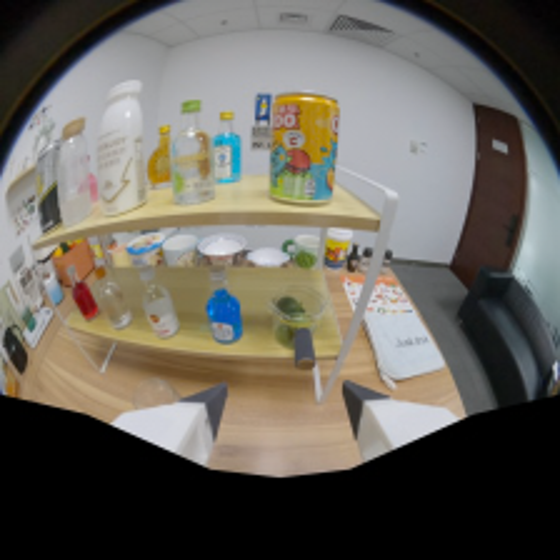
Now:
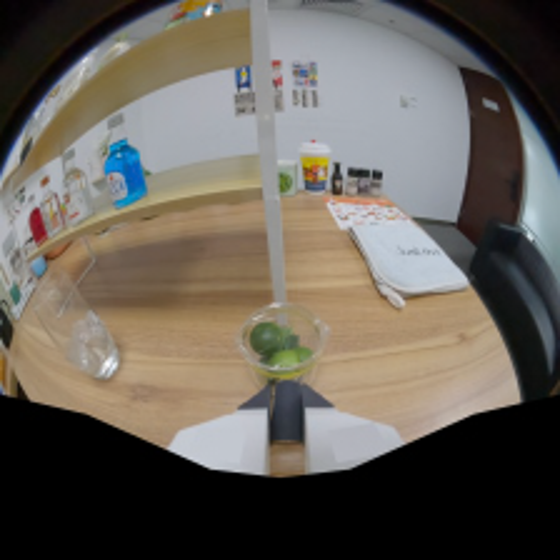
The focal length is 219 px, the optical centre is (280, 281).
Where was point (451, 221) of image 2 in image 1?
[445, 263]
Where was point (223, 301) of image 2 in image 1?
[276, 383]
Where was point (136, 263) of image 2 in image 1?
hidden
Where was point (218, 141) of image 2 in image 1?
hidden
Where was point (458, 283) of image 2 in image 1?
[436, 368]
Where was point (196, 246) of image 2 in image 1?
hidden
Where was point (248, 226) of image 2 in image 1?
hidden
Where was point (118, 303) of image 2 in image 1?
[180, 375]
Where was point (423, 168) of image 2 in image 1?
[424, 213]
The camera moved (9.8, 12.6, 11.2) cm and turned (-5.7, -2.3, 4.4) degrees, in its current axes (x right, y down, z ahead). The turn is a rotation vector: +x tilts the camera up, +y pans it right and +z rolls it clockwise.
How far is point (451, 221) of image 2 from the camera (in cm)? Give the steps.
Match in image 1: (445, 263)
Lens distortion: too large to triangulate
Depth ≈ 205.2 cm
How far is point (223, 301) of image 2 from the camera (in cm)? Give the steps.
Match in image 1: (276, 383)
Lens distortion: too large to triangulate
Depth ≈ 28.4 cm
